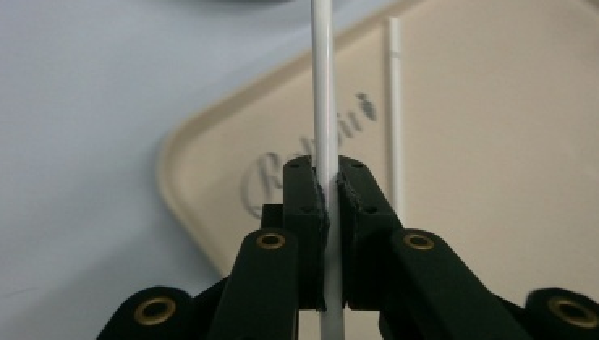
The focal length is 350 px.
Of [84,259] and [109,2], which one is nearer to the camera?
[84,259]

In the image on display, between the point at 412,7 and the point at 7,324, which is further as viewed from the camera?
the point at 412,7

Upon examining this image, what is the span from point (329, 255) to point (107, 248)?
117mm

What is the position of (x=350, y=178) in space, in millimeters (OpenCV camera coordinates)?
(13, 2, 93)

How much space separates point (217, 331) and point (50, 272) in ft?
0.45

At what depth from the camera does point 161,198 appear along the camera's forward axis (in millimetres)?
170

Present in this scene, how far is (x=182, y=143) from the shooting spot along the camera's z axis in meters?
0.18

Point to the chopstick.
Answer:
(321, 91)

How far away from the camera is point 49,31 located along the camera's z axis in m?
0.20

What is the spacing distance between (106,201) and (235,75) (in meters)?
0.10

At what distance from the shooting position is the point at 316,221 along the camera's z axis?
7.8 cm

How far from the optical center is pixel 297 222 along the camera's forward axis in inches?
3.06

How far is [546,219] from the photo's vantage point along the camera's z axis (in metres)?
0.20

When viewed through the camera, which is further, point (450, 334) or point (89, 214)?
point (89, 214)

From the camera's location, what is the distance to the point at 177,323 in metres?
0.05

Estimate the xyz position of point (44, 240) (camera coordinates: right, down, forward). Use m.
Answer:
(-0.113, 0.031, 0.152)

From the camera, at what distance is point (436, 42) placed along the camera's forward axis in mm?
250

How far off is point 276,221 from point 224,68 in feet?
0.48
